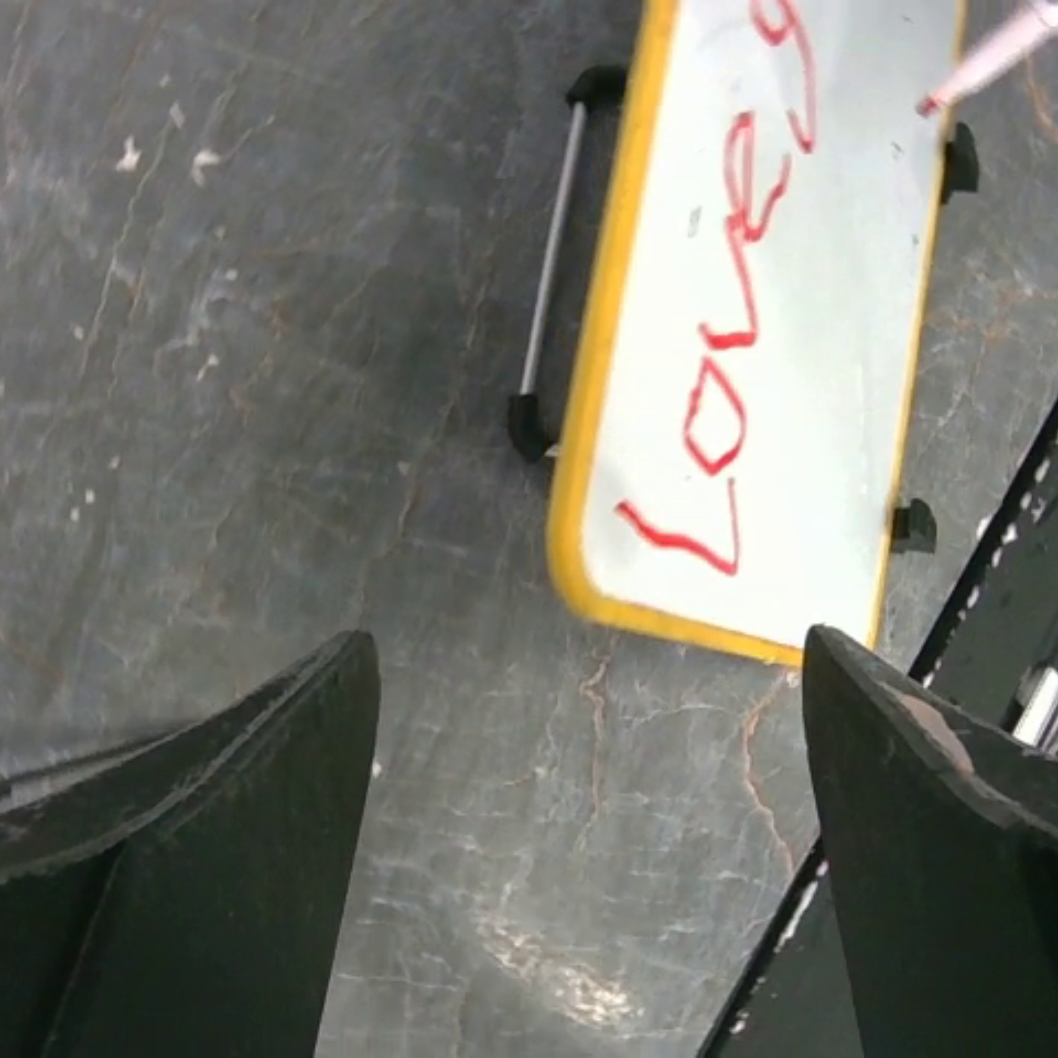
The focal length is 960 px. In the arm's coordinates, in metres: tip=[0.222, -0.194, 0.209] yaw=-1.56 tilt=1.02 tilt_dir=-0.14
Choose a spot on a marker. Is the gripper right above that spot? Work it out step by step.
Marker: pixel (1001, 45)
Spot straight below the gripper: (461, 647)
Gap right in the image ≈ 0.116 m
Gap up in the image ≈ 0.146 m
Image right, in the arm's axes = (cos(yaw), sin(yaw)) = (cos(-1.56), sin(-1.56)) = (0.011, -1.000)
Image up, in the arm's axes = (-sin(yaw), cos(yaw)) = (1.000, 0.011)
Move = gap right × image right + gap up × image up = 0.116 × (0.011, -1.000) + 0.146 × (1.000, 0.011) = (0.147, -0.114) m
Target = tip + move = (0.222, -0.194) + (0.147, -0.114) = (0.369, -0.308) m
Distance to move = √(0.147² + (-0.114)²) = 0.186 m
Lined up (within 0.02 m)? 0.186 ≥ 0.02, so no
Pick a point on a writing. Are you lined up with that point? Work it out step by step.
Writing: pixel (737, 164)
Spot straight below the gripper: (461, 647)
Gap right in the image ≈ 0.052 m
Gap up in the image ≈ 0.117 m
Image right, in the arm's axes = (cos(yaw), sin(yaw)) = (cos(-1.56), sin(-1.56)) = (0.011, -1.000)
Image up, in the arm's axes = (-sin(yaw), cos(yaw)) = (1.000, 0.011)
Move = gap right × image right + gap up × image up = 0.052 × (0.011, -1.000) + 0.117 × (1.000, 0.011) = (0.118, -0.051) m
Target = tip + move = (0.222, -0.194) + (0.118, -0.051) = (0.340, -0.245) m
Distance to move = √(0.118² + (-0.051)²) = 0.129 m
Lined up (within 0.02 m)? 0.129 ≥ 0.02, so no
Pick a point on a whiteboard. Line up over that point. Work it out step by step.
Whiteboard: pixel (743, 375)
Spot straight below the gripper: (461, 647)
Gap right in the image ≈ 0.061 m
Gap up in the image ≈ 0.070 m
Image right, in the arm's axes = (cos(yaw), sin(yaw)) = (cos(-1.56), sin(-1.56)) = (0.011, -1.000)
Image up, in the arm's axes = (-sin(yaw), cos(yaw)) = (1.000, 0.011)
Move = gap right × image right + gap up × image up = 0.061 × (0.011, -1.000) + 0.070 × (1.000, 0.011) = (0.071, -0.060) m
Target = tip + move = (0.222, -0.194) + (0.071, -0.060) = (0.293, -0.254) m
Distance to move = √(0.071² + (-0.060)²) = 0.093 m
Already lined up (within 0.02 m)? 0.093 ≥ 0.02, so no
